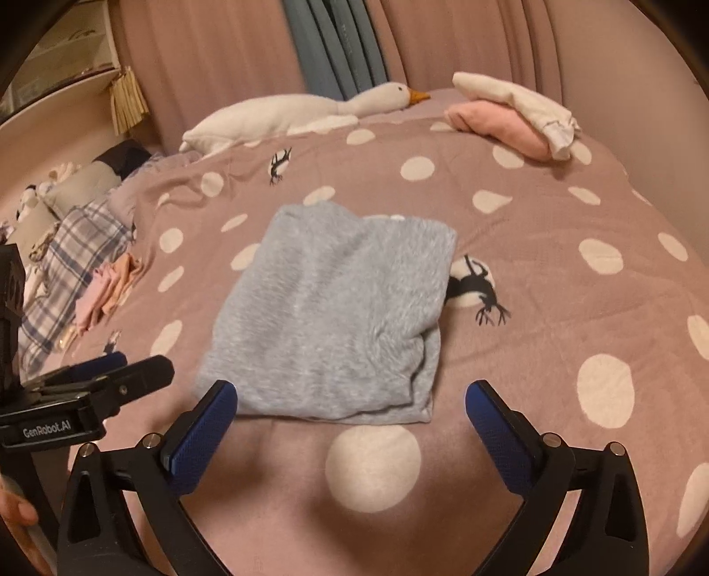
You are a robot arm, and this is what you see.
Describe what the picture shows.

A folded grey cloth lies on a bed with a pink spotted cover, with a white goose plush and other folded cloths behind it and gripper jaws in front.

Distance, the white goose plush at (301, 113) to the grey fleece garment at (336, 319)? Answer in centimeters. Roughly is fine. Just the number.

75

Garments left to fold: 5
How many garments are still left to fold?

There are 5 garments left to fold.

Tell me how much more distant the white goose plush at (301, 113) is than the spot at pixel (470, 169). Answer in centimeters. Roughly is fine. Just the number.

24

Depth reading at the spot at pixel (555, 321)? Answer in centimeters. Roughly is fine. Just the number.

20

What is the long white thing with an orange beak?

A goose plush toy

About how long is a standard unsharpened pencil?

About 19 cm

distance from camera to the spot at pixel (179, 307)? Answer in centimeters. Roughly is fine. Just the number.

37

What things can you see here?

Bed, folded grey cloth, goose plush, other folded cloths, curtains, gripper

